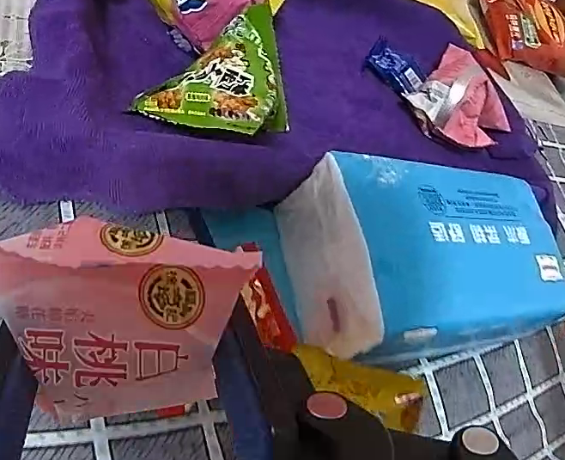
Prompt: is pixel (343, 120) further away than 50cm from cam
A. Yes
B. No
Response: B. No

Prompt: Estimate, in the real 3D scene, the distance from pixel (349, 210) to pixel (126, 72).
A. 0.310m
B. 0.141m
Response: B. 0.141m

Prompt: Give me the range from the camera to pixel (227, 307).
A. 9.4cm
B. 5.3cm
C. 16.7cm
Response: A. 9.4cm

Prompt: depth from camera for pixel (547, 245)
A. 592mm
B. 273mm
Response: B. 273mm

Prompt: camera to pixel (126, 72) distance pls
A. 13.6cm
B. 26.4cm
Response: B. 26.4cm

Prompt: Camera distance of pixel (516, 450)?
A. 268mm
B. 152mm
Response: A. 268mm

